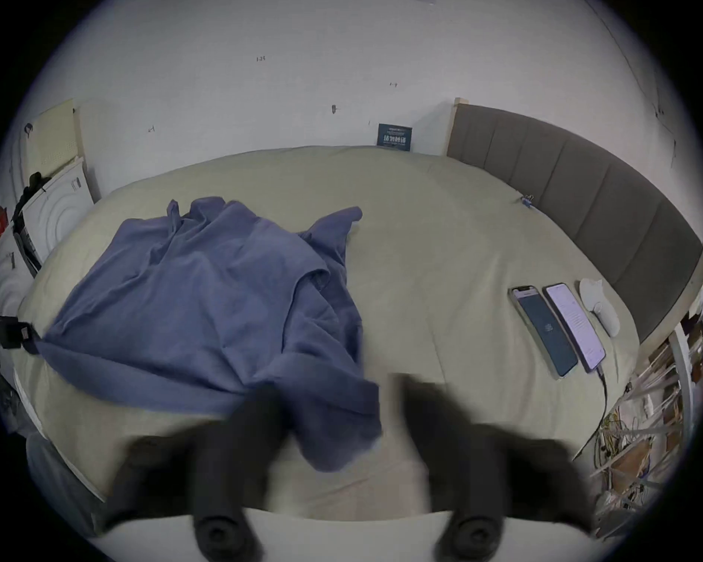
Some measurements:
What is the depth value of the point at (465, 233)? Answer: Close to 0.336 meters.
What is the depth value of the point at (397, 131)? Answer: Close to 0.878 meters.
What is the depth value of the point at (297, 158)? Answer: Close to 0.666 meters.
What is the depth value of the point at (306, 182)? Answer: Close to 0.471 meters.
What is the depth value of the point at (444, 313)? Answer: Close to 0.225 meters.
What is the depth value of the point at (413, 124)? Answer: Close to 0.855 meters.
